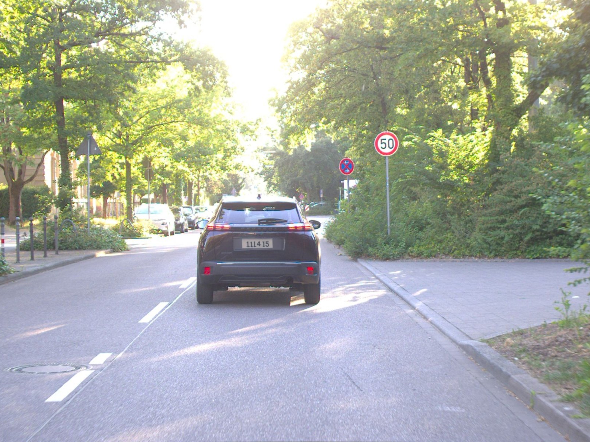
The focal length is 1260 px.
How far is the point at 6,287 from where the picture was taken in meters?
22.4

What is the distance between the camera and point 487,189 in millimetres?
31753

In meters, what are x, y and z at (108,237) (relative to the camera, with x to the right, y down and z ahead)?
(-5.71, 0.51, 38.72)

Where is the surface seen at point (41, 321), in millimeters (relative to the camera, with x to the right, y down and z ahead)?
(-3250, 1277, 16207)

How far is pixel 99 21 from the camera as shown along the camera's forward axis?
1566 inches

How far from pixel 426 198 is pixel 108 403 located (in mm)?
25555

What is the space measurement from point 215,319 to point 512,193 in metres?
13.5

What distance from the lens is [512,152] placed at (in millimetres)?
30810

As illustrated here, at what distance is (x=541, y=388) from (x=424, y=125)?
91.4 ft

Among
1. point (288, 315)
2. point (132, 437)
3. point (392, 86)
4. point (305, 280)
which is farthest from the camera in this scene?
point (392, 86)

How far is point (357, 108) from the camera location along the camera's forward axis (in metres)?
48.4

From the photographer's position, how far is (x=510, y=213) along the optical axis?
28.0 m

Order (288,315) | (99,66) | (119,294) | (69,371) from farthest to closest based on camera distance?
1. (99,66)
2. (119,294)
3. (288,315)
4. (69,371)

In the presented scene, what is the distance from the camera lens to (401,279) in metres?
22.5

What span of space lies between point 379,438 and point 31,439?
2.27 m

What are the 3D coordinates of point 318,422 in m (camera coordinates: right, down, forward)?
(0.17, 1.42, 8.94)

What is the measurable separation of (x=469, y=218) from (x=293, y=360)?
18.4 meters

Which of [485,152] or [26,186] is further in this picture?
[26,186]

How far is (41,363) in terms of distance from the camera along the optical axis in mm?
12008

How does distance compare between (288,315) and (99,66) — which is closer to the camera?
(288,315)

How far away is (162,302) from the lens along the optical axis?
18.3 meters

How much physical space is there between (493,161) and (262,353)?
63.6 ft

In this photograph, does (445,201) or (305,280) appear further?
(445,201)
